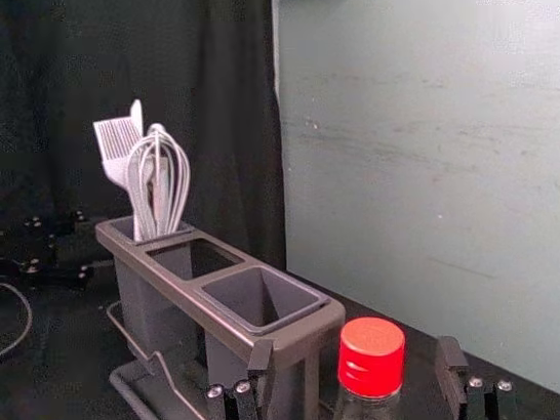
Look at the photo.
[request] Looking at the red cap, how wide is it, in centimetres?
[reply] 2.8cm
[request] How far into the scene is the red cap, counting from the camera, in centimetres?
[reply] 17.7cm
